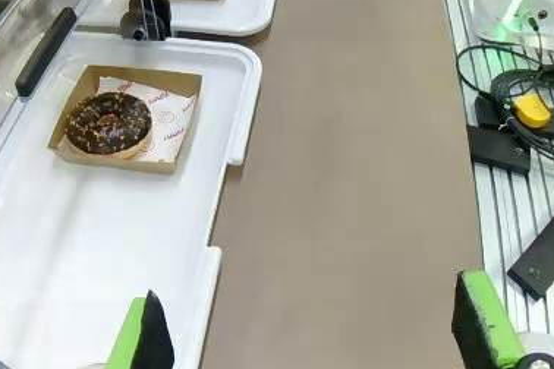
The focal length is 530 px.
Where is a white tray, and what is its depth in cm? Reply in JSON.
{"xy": [50, 255], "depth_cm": 47.6}
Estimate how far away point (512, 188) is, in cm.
72.4
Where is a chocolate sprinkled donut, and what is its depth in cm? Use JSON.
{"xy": [109, 123], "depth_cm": 55.0}
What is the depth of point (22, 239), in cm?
48.6
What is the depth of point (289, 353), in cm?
42.7
